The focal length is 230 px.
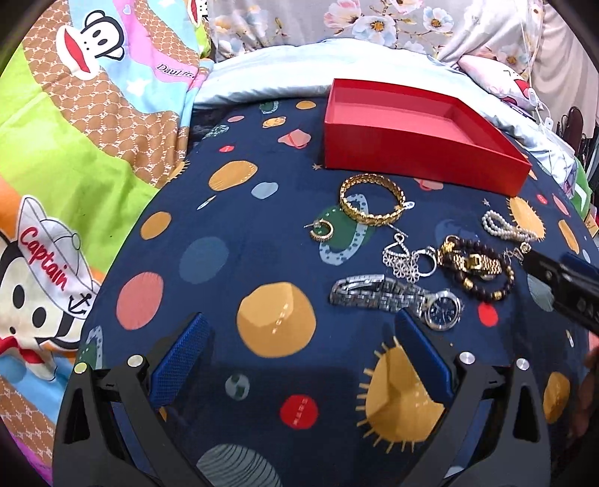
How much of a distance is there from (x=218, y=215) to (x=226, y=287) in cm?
7.2

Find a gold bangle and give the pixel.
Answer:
[371, 200]

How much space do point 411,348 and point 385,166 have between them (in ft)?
0.553

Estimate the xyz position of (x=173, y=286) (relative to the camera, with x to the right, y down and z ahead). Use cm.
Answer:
(-9.1, 3.1, 14.6)

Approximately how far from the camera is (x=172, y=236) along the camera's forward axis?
17.6 cm

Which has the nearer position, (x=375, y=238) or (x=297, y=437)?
(x=297, y=437)

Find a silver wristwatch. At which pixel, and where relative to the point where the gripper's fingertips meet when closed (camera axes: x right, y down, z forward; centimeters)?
[397, 298], offset (5.9, -0.2, -0.4)

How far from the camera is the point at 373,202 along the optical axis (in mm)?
186

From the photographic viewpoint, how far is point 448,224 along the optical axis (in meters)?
0.167

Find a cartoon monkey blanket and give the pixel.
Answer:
(75, 169)

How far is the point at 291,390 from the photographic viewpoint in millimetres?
102

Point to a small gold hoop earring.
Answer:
[321,229]

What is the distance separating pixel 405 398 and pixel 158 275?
0.606 feet

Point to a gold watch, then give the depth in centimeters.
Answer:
(474,268), 12.9 centimeters

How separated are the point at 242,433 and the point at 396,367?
91 mm

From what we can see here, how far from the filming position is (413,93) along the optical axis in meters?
0.309

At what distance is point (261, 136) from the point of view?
283 millimetres

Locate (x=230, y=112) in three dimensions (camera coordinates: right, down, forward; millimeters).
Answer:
(-134, -256, 382)

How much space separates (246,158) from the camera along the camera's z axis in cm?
24.7

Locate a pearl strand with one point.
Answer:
(505,227)

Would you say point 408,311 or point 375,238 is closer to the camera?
point 408,311

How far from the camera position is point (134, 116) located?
280 mm

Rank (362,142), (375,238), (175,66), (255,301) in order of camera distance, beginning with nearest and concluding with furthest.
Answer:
(255,301) < (375,238) < (362,142) < (175,66)
